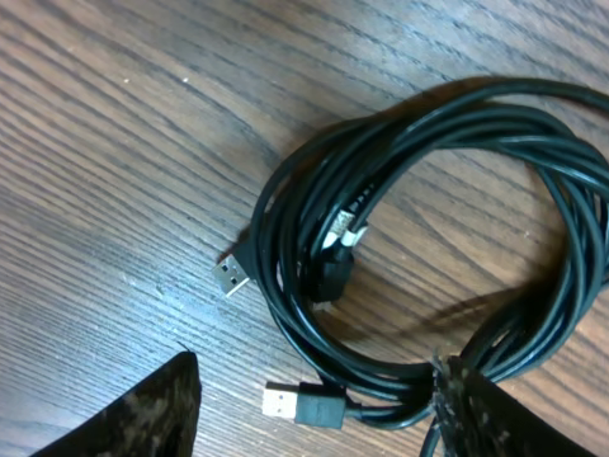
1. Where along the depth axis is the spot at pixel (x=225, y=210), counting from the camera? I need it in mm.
155 millimetres
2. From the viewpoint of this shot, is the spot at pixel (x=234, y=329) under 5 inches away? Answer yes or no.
no
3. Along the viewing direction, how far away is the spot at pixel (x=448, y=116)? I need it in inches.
5.1 inches
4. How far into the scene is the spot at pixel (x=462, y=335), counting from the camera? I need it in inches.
6.8 inches
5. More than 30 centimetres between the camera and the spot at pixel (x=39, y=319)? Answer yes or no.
no
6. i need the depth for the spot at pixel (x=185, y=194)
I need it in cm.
15.3 centimetres
